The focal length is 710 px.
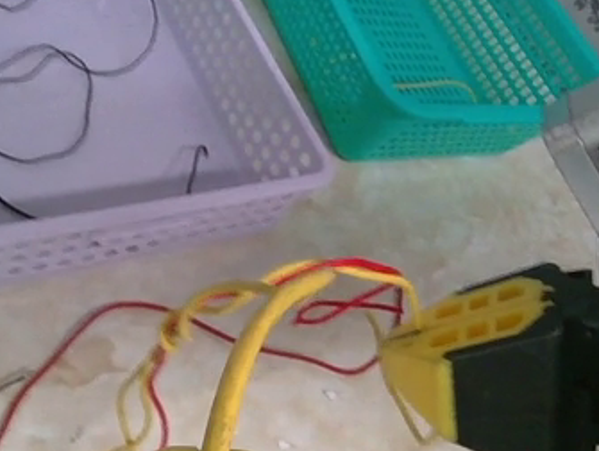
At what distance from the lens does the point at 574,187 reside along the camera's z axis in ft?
0.72

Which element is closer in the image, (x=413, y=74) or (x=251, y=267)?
(x=251, y=267)

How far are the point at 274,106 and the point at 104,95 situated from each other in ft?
0.43

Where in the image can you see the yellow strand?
(240, 367)

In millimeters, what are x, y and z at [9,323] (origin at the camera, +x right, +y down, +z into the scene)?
(-169, 57, 392)

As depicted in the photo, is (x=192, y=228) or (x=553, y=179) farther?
(x=553, y=179)

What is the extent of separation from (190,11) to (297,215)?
0.607 ft

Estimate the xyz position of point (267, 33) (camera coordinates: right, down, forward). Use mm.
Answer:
(-30, -174, 641)

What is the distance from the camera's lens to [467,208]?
63.1cm

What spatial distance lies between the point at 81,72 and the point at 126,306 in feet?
0.64

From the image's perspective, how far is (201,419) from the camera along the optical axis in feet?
1.36

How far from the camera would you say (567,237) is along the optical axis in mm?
670

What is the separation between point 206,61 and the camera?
54.8cm

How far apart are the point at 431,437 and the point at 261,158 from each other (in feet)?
0.73

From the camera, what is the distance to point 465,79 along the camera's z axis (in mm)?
729

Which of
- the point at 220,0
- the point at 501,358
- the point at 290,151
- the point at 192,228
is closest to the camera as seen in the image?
the point at 501,358

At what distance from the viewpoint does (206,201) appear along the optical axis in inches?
15.75

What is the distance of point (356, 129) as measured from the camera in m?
0.56
